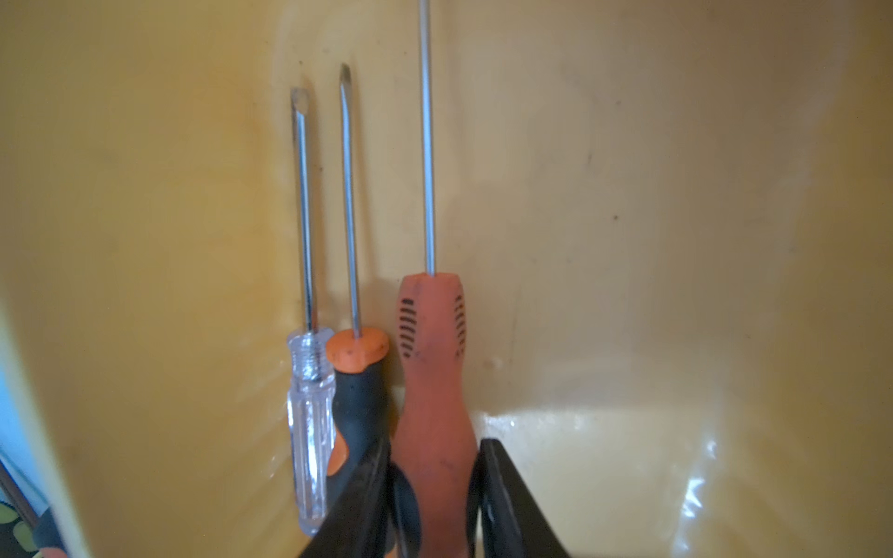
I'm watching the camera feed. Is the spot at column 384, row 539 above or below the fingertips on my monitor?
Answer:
Below
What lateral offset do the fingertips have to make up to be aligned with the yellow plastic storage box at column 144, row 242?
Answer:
6.3 centimeters left
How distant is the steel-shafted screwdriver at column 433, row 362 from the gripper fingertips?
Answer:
Around 3.5 centimeters
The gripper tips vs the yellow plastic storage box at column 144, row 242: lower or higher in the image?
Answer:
Lower
